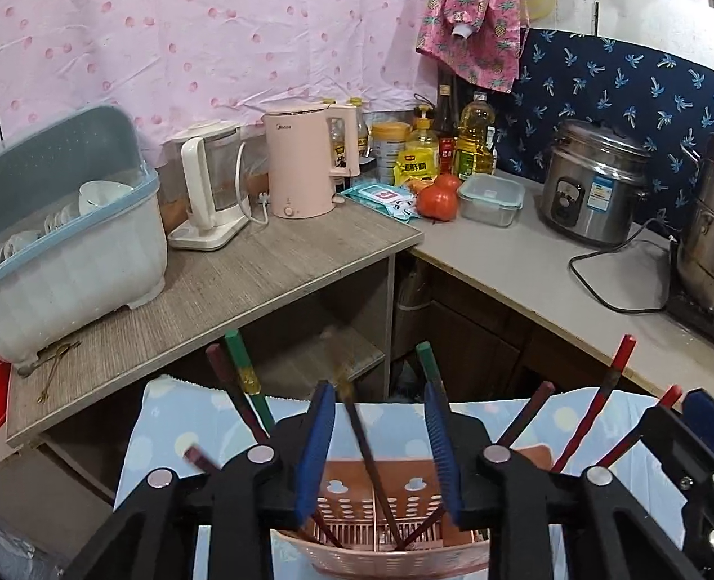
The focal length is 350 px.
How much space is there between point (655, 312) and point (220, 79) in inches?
39.41

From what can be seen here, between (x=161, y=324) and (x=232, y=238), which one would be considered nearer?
(x=161, y=324)

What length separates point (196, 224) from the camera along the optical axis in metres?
0.599

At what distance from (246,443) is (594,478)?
1.185ft

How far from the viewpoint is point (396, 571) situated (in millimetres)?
202

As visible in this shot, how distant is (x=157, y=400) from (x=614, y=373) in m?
0.481

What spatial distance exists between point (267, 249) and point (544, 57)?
944 mm

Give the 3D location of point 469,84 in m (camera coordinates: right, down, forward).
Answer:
(0.348, -0.658, 0.923)

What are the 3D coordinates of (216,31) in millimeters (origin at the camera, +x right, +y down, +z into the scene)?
(-303, -539, 531)

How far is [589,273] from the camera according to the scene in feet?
1.903

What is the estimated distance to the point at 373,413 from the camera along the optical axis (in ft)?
1.278

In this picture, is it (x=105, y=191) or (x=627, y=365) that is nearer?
(x=627, y=365)

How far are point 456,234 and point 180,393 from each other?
1.942 ft

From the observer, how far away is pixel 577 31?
2.198 ft

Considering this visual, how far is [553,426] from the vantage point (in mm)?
336

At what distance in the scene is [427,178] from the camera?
82.8cm

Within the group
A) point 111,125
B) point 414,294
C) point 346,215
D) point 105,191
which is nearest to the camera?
point 111,125

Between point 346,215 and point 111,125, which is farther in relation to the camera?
point 346,215

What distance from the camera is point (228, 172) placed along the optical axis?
0.614 metres

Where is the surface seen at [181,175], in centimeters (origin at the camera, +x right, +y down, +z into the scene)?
(-38.2, -24.8, 65.4)

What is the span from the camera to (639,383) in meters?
0.369

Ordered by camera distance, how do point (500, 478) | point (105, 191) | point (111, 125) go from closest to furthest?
point (500, 478) → point (111, 125) → point (105, 191)

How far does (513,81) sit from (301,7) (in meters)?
0.643
